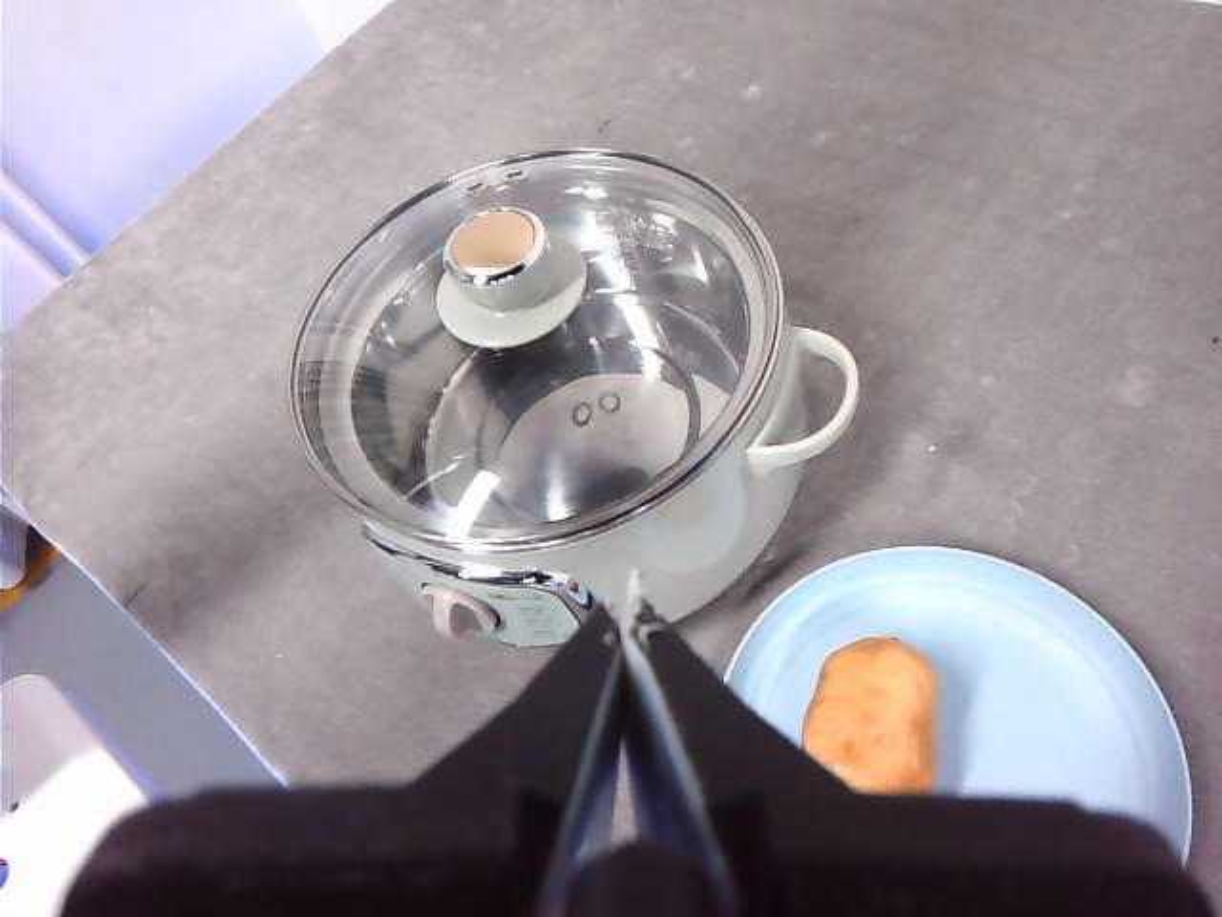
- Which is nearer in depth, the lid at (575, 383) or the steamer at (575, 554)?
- The steamer.
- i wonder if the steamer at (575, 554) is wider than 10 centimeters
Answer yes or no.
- Yes.
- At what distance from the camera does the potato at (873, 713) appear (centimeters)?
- 36.7 centimeters.
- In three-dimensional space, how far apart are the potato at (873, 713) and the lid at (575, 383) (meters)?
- 0.263 meters.
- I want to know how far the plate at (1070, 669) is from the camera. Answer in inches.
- 16.0 inches.
